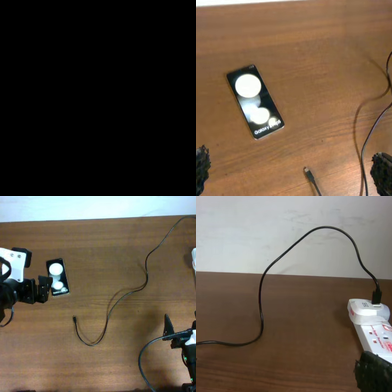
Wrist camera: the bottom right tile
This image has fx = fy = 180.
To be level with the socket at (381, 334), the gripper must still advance 181 mm.
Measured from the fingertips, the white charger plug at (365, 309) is 314 mm away.
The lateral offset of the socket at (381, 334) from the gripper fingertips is 185 mm to the right.
